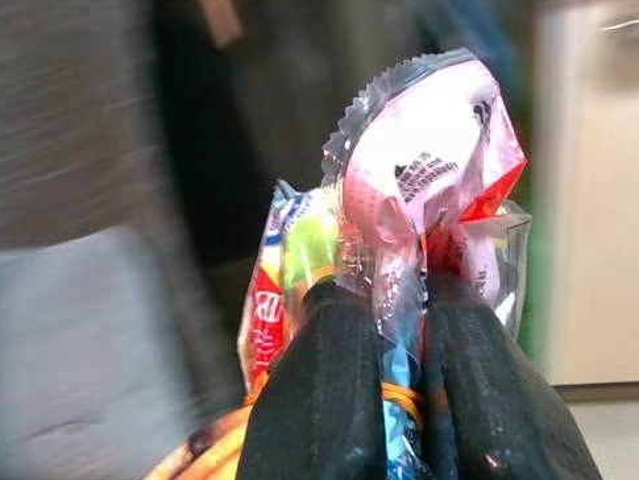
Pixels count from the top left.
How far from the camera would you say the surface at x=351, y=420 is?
About 61 mm
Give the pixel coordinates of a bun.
I don't see a bun.
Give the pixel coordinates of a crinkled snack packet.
x=430, y=194
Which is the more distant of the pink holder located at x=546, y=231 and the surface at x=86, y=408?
No pink holder in view, so I can't say.
